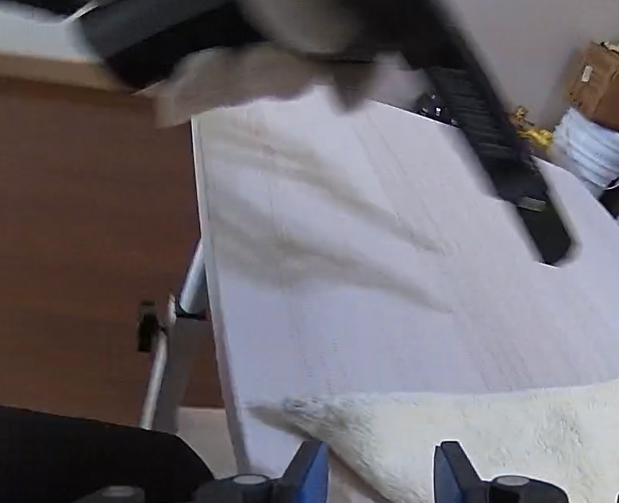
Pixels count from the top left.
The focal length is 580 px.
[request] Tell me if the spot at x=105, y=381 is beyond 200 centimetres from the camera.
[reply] no
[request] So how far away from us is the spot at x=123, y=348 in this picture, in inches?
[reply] Maybe 41.9 inches.
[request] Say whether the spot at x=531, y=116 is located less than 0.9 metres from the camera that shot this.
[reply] no
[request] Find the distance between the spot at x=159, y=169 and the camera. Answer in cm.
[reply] The camera is 156.5 centimetres from the spot at x=159, y=169.
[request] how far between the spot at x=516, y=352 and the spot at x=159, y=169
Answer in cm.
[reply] Somewhere around 139.2 centimetres.
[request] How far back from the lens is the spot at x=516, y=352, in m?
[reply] 0.304 metres or so.
